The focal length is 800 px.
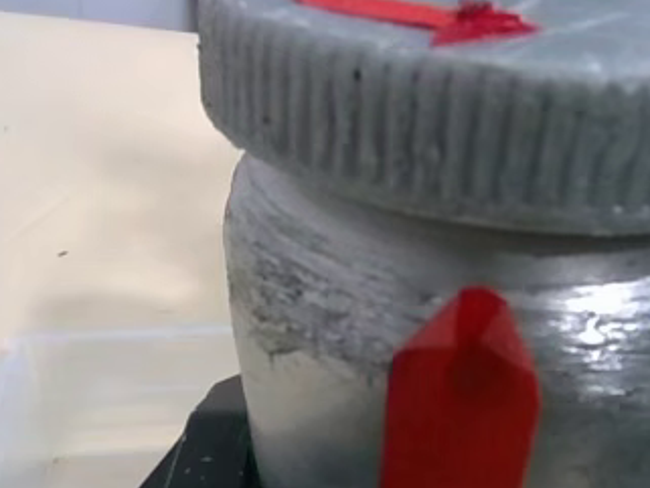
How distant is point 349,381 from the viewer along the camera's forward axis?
5.8 centimetres

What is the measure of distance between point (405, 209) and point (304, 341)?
0.013 meters

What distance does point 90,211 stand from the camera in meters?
0.470

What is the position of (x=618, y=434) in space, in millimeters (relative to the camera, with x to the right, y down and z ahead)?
(21, 13, 54)

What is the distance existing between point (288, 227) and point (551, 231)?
19 mm

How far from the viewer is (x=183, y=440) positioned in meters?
0.073

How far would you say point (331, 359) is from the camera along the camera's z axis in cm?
5.8

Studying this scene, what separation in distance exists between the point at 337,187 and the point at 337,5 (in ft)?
0.048

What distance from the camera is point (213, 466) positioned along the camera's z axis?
70 mm

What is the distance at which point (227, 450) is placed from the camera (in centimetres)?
7.1

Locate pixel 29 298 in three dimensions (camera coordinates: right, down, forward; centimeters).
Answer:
(-13.7, 2.6, 38.4)

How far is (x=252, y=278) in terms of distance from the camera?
6.2 cm

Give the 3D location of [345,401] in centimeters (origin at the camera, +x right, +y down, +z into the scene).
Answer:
(0.1, 1.2, 5.8)

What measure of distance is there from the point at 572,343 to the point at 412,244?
1.3 cm

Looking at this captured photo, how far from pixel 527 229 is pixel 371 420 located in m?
0.018

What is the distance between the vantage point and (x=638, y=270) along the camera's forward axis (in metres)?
0.054

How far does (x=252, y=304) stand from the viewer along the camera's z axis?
62mm
